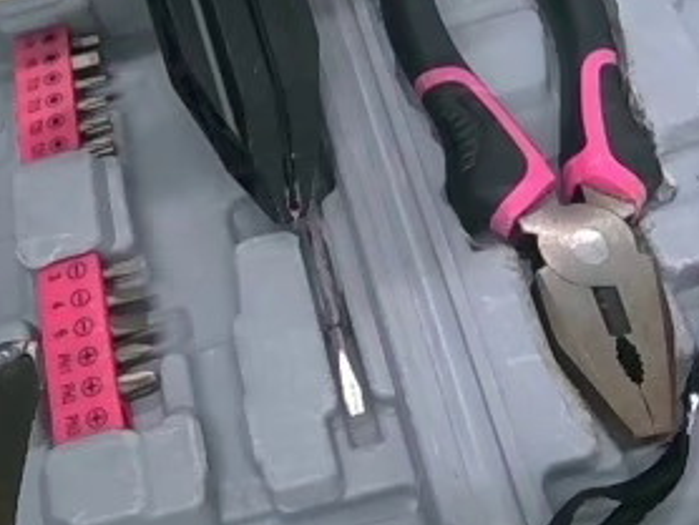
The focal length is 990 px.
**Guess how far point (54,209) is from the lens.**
24 centimeters

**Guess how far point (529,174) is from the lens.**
22 centimeters

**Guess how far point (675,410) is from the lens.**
20 centimeters

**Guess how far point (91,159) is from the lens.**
24 centimeters

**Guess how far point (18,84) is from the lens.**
26 centimeters

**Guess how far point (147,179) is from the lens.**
25 centimeters

